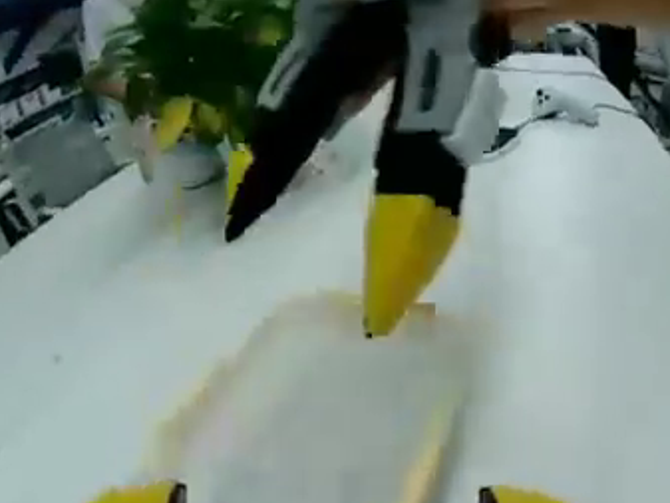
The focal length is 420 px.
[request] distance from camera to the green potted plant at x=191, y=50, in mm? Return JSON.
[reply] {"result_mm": 420}
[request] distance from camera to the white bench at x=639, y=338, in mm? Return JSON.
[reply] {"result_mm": 230}
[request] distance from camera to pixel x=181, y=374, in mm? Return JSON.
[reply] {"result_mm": 303}
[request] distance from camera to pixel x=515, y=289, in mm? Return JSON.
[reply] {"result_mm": 306}
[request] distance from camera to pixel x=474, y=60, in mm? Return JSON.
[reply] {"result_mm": 116}
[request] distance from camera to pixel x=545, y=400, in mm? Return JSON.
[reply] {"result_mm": 215}
